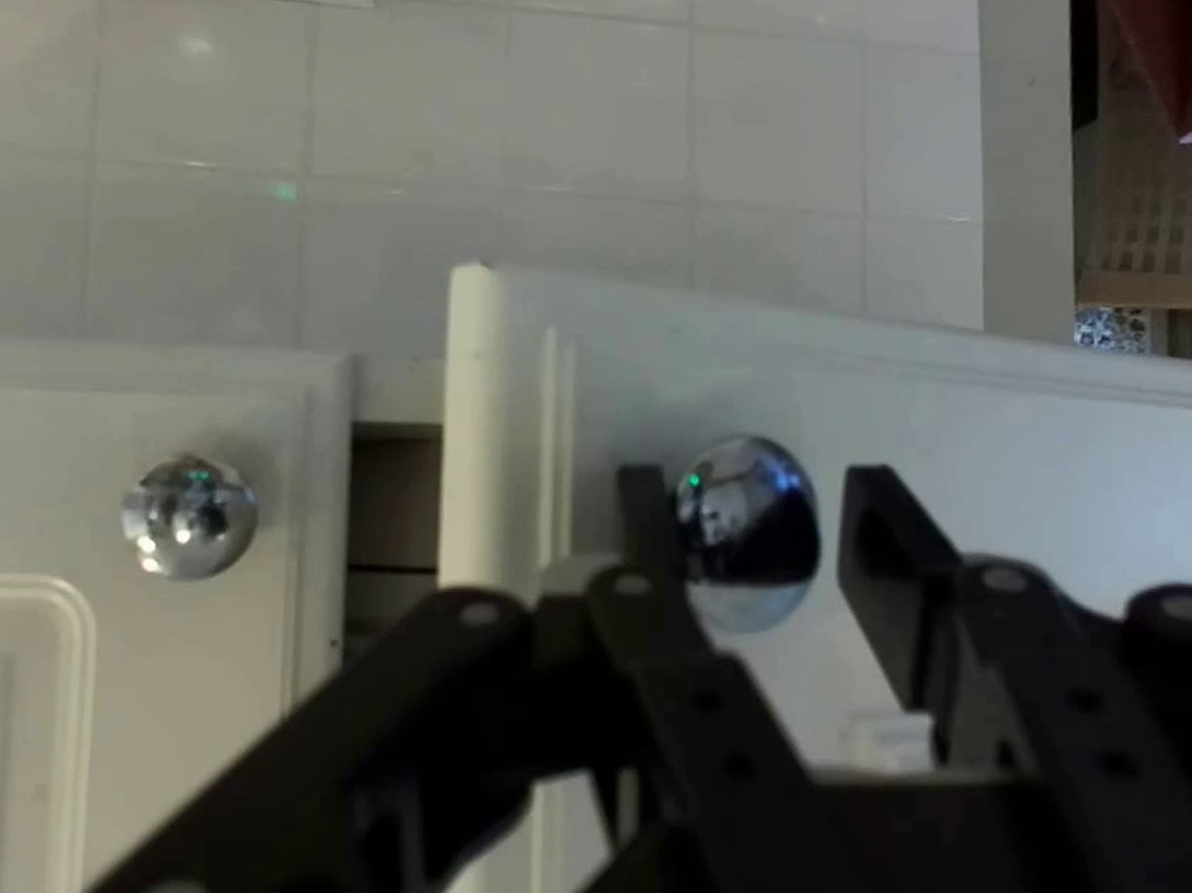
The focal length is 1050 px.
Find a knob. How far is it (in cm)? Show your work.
Position in the image: (192, 509)
Edge pixels: (134, 546), (250, 488)
Size in the image = sqrt((250 - 134)**2 + (546 - 488)**2) = 130 px
Actual size ~ 3.1 cm
Distance from the camera = focal length * actual size / size in the image = 1050 * 3.1 / 130 = 25.0 cm
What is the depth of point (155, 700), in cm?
26.2
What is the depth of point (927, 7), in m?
0.647
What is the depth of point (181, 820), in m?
0.088
